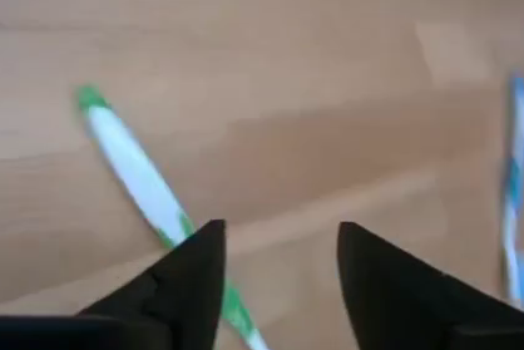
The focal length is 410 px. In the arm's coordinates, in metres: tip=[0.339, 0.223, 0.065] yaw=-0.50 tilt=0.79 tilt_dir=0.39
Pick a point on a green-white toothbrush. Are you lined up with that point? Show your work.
Green-white toothbrush: pixel (134, 168)
Spot straight below the gripper: (178, 248)
Gap right in the image ≈ -0.020 m
Gap up in the image ≈ 0.031 m
Image right, in the arm's axes = (cos(yaw), sin(yaw)) = (cos(-0.50), sin(-0.50)) = (0.878, -0.479)
Image up, in the arm's axes = (-sin(yaw), cos(yaw)) = (0.479, 0.878)
Move = gap right * image right + gap up * image up = -0.020 * (0.878, -0.479) + 0.031 * (0.479, 0.878) = (-0.003, 0.037) m
Goal = tip + move = (0.339, 0.223) + (-0.003, 0.037) = (0.336, 0.260) m
Distance to move = sqrt((-0.003)^2 + 0.037^2) = 0.037 m
Lined up (within 0.02 m)? 0.037 >= 0.02, so no
